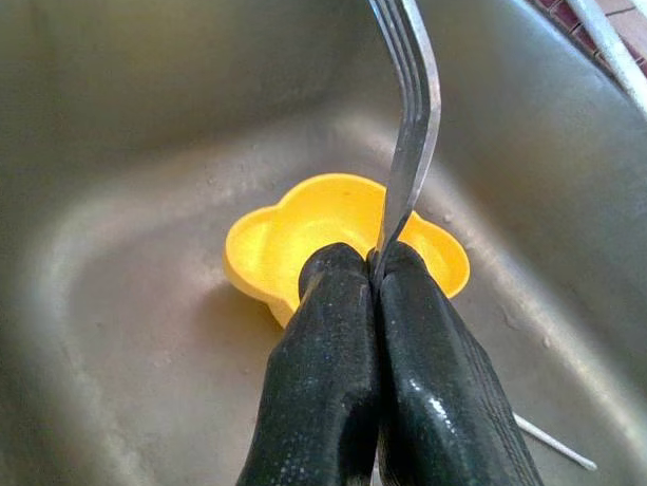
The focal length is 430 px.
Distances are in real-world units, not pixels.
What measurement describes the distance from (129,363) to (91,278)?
0.05 metres

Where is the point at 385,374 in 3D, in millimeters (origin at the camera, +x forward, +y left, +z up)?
(63, -9, -20)

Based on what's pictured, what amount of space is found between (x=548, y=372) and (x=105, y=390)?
288mm

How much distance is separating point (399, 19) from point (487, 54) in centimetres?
21.0

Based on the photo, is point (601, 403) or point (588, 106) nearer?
point (588, 106)

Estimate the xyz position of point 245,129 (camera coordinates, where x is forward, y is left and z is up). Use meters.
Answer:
(0.280, 0.053, 0.076)

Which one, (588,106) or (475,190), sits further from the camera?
(475,190)

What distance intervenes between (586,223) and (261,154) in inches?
8.46

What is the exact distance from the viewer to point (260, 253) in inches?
9.36

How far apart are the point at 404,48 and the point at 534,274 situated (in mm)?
259

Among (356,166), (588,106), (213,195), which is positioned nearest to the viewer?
(588,106)

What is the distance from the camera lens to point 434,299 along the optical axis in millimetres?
70

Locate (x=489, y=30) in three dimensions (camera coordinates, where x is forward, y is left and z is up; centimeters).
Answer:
(25.1, -10.0, 12.9)

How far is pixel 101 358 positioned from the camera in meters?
0.22

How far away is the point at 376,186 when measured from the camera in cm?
26.3

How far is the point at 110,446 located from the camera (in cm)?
20.4

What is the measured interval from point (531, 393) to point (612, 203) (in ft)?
0.46

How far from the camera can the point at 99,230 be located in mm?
245

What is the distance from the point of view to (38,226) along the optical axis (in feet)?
0.73

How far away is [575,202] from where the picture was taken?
25.5 cm

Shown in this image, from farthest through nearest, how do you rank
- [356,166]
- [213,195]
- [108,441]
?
1. [356,166]
2. [213,195]
3. [108,441]

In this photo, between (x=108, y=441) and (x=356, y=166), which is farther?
(x=356, y=166)

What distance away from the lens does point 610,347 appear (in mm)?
276
